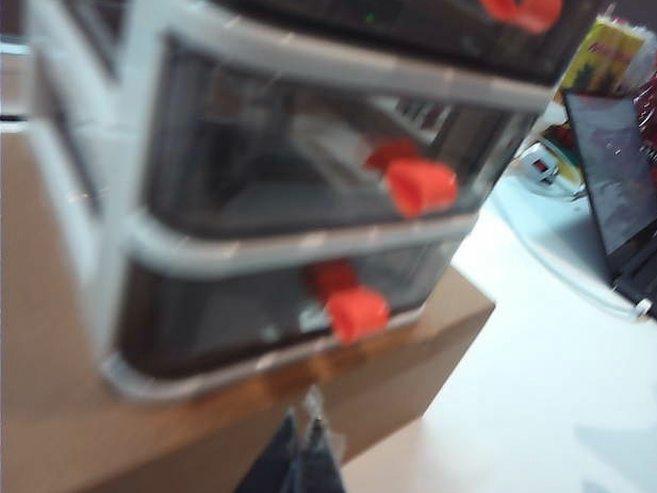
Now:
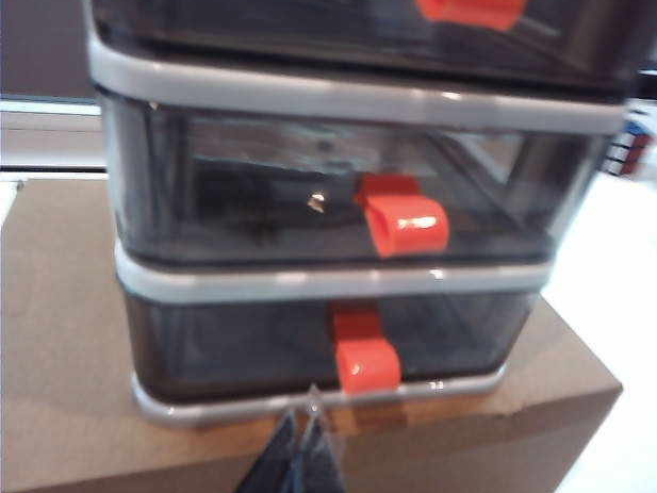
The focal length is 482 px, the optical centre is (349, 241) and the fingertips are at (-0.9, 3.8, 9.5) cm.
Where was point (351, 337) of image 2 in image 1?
[338, 290]
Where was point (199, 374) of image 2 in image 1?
[207, 345]
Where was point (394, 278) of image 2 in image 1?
[385, 235]
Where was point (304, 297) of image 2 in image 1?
[318, 259]
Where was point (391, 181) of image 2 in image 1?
[401, 147]
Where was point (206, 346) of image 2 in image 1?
[218, 317]
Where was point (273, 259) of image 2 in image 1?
[296, 224]
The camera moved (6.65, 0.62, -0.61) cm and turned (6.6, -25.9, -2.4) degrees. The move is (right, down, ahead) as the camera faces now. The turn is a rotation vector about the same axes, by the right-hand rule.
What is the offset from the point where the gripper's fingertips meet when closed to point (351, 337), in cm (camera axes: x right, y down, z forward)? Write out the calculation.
In image 1: (338, 290)
Lens distortion: small
Without the rotation = (338, 290) rotated by (-6.6, 25.9, 2.4) degrees = (568, 360)
Parallax in x = 568 − 351 = 217 px
Pixels from centre = 568 − 349 = 219 px
Depth = (focal length × move right − pixels from centre × move ahead) ÷ parallax = (482 × 6.65 − 219 × (-0.61)) ÷ 217 = (3205.3 − (-133.59)) ÷ 217 = 3338.89 ÷ 217 = 15.4 cm
Right of the camera = (x − centre x) × depth ÷ focal length = (351 − 349) × 15.4 ÷ 482 = 0.1 cm
Down from the camera = (y − centre y) × depth ÷ focal length = (337 − 241) × 15.4 ÷ 482 = 3.1 cm
From the fingertips = (right, down, depth) − fingertips = (0.1, 3.1, 15.4) − (-0.9, 3.8, 9.5) = (1.0, -0.7, 5.9) cm
If I closed now, would that point be between the fingertips? no
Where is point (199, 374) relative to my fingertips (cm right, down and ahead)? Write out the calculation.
In image 1: (207, 345)
Lens distortion: small
Without the rotation = (207, 345) rotated by (-6.6, 25.9, 2.4) degrees = (423, 400)
Parallax in x = 423 − 199 = 224 px
Pixels from centre = 423 − 349 = 74 px
Depth = (focal length × move right − pixels from centre × move ahead) ÷ parallax = (482 × 6.65 − 74 × (-0.61)) ÷ 224 = (3205.3 − (-45.14)) ÷ 224 = 3250.44 ÷ 224 = 14.5 cm
Right of the camera = (x − centre x) × depth ÷ focal length = (199 − 349) × 14.5 ÷ 482 = -4.5 cm
Down from the camera = (y − centre y) × depth ÷ focal length = (374 − 241) × 14.5 ÷ 482 = 4.0 cm
From the fingertips = (right, down, depth) − fingertips = (-4.5, 4.0, 14.5) − (-0.9, 3.8, 9.5) = (-3.6, 0.2, 5.0) cm
If I closed now, would that point be between the fingertips? no
